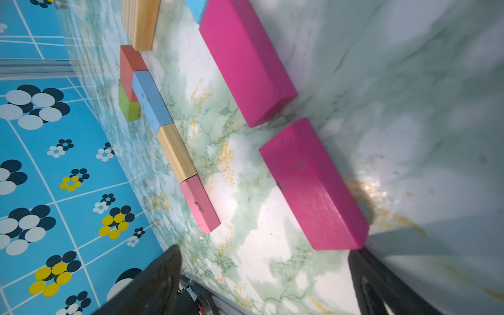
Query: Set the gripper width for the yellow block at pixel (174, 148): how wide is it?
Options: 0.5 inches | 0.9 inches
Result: 0.9 inches
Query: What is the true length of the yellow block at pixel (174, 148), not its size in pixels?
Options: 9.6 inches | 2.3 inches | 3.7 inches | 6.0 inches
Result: 2.3 inches
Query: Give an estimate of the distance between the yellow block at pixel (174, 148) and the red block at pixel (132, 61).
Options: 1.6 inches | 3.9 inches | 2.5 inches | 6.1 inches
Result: 3.9 inches
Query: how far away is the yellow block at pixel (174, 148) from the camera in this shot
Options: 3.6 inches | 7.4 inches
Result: 7.4 inches
